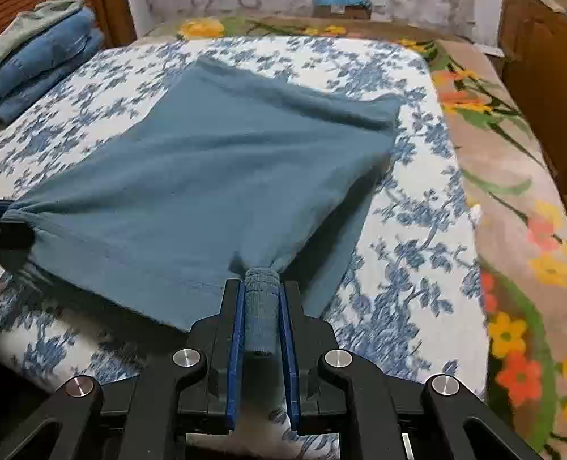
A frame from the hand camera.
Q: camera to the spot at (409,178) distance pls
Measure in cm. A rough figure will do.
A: 25
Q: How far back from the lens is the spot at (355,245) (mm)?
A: 210
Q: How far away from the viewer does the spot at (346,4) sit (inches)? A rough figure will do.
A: 65
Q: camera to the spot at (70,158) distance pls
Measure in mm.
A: 296
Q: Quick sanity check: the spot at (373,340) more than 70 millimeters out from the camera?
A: yes
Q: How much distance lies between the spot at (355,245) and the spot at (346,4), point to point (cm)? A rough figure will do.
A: 191
